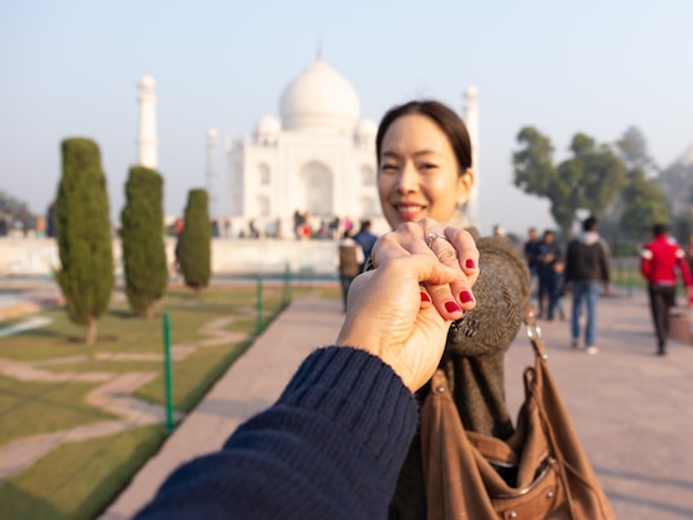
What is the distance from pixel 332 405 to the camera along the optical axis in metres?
0.67

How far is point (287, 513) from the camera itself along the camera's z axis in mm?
563

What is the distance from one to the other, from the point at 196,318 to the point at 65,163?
2802 millimetres

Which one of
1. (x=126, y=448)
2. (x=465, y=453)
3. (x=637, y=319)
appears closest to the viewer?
(x=465, y=453)

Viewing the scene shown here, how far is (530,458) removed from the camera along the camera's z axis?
4.21 feet

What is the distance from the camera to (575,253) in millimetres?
6652

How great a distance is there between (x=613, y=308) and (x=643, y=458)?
7.62m

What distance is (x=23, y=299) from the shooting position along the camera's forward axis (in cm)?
1002

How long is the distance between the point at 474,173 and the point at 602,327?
7179mm

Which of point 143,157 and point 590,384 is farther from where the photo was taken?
point 143,157

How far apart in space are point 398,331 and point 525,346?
246 inches

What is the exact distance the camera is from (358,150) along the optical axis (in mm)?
35087

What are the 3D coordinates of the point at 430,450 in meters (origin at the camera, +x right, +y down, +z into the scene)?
(0.18, 0.40, 1.28)

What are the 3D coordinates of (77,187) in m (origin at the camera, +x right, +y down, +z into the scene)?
(-3.21, -0.87, 7.19)

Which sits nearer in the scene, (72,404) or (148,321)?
(72,404)

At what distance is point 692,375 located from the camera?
5.21m

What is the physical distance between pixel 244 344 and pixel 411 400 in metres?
6.15

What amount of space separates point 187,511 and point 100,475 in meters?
2.90

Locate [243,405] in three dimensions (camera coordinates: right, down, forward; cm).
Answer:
(-70, 99, 409)

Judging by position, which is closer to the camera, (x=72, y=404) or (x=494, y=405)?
(x=494, y=405)

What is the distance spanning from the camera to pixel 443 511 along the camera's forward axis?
123cm

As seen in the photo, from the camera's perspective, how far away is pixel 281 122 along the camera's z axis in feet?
125

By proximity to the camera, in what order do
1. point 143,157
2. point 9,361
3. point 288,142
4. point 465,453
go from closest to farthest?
point 465,453
point 9,361
point 143,157
point 288,142
